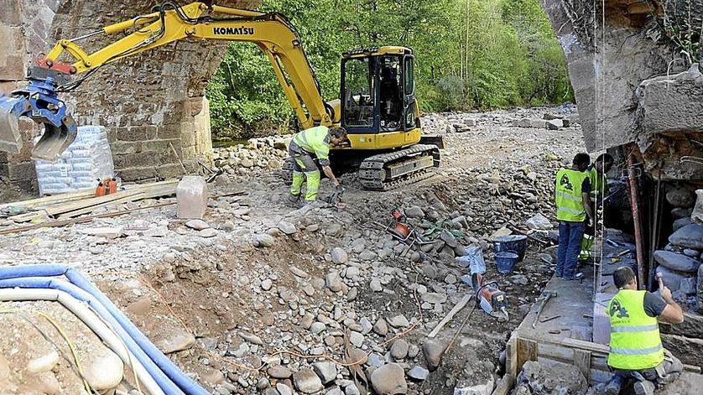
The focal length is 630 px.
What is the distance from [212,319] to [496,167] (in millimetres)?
7525

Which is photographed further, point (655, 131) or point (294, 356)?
point (294, 356)

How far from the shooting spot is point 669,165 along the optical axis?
4710 millimetres

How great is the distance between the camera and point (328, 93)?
66.0 feet

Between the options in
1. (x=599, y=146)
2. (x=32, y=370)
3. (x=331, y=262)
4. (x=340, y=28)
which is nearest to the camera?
(x=32, y=370)

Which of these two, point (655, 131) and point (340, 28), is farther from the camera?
point (340, 28)

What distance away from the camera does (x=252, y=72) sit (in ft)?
64.5

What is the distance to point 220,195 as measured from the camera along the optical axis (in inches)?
364

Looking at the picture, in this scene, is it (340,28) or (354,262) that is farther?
(340,28)

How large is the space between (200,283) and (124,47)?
3.23 m

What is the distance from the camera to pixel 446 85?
2578 centimetres

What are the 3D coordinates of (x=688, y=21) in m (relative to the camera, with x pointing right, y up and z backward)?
(2.36, 1.23, -4.35)

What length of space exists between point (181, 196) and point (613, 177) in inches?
209

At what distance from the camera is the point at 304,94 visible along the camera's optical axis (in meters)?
9.76

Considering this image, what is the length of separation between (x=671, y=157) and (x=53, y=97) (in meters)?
5.88

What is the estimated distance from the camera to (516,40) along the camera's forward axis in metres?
27.6

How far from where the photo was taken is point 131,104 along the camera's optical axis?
11.2 m

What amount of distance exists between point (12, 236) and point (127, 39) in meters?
2.63

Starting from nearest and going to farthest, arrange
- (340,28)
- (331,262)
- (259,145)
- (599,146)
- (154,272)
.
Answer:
1. (599,146)
2. (154,272)
3. (331,262)
4. (259,145)
5. (340,28)

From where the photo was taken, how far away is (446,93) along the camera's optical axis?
25988 mm

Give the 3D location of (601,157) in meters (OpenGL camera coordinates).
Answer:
(2.47, 0.40, -6.15)

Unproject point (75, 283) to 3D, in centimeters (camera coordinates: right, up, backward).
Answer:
(-215, -67, -488)

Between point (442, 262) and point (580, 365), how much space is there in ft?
9.82
